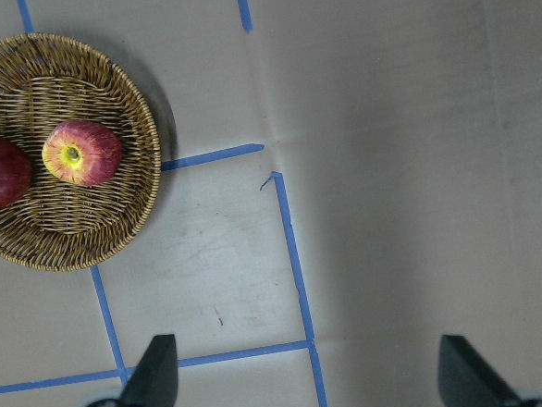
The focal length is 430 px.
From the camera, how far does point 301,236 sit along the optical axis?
0.491 metres

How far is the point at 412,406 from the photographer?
0.515 meters

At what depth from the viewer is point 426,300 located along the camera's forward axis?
0.492 metres

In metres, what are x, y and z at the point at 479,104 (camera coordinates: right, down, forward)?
(0.217, -0.103, 0.451)

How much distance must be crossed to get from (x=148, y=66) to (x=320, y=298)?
1.063 ft

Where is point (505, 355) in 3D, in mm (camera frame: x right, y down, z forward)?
(269, 175, 495)

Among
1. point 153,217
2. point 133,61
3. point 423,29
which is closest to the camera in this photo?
point 423,29

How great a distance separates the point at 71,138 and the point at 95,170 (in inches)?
1.49

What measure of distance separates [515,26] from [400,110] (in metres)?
0.138

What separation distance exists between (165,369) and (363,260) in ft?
1.277

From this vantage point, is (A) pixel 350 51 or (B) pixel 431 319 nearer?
(A) pixel 350 51

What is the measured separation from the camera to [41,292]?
529 mm

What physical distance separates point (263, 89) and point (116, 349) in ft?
1.189

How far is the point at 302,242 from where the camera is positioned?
0.492 meters

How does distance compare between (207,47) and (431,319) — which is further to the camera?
(431,319)

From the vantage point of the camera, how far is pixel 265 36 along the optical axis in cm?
45.6

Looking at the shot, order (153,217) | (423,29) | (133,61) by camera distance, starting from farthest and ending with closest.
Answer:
(153,217)
(133,61)
(423,29)

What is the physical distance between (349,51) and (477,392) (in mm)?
400

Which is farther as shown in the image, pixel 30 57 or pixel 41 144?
pixel 41 144

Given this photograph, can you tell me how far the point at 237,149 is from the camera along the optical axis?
0.479m

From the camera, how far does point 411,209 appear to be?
47.5 cm

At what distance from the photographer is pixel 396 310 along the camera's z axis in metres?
0.497

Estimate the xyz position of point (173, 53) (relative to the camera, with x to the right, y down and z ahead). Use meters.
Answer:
(-0.105, -0.162, 0.466)
